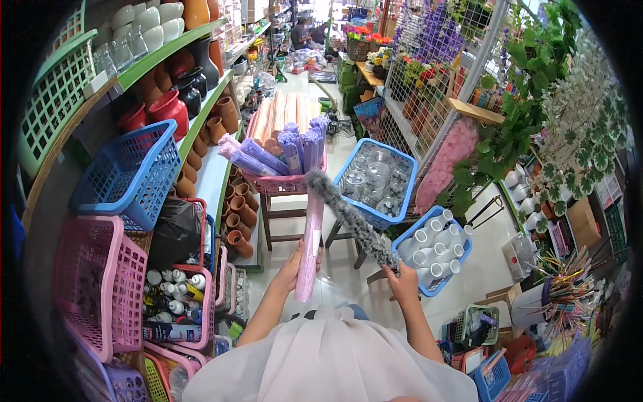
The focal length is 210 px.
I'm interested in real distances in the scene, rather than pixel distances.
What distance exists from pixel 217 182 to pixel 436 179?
1.13 m

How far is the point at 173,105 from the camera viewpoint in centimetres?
47.5

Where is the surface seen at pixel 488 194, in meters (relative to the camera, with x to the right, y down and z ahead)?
(2.036, -0.059, 1.977)

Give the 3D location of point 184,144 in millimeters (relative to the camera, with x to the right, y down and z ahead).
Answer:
(-489, -188, 568)

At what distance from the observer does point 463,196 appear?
137.0 cm

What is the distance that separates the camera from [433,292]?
74.4 centimetres

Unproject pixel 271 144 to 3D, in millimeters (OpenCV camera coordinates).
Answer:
(-200, -199, 718)

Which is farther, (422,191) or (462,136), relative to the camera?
(422,191)

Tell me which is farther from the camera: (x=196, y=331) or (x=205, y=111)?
(x=205, y=111)

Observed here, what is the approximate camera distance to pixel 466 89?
603mm

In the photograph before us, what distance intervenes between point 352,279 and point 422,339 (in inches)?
41.58

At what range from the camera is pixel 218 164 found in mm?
1026

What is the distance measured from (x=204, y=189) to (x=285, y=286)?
0.79m

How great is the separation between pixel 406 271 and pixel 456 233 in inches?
21.72

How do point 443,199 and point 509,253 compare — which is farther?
point 509,253

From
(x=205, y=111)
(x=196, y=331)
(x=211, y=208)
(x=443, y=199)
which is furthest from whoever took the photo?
(x=443, y=199)

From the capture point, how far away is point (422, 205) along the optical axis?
107.0 centimetres

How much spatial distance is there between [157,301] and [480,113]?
1.45 m

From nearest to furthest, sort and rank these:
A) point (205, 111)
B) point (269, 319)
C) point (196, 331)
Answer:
point (269, 319), point (196, 331), point (205, 111)

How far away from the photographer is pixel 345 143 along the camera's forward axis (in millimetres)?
2210

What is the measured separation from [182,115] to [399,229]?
5.356 feet

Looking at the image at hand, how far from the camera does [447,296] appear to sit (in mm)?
1408

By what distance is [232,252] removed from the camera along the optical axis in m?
1.22
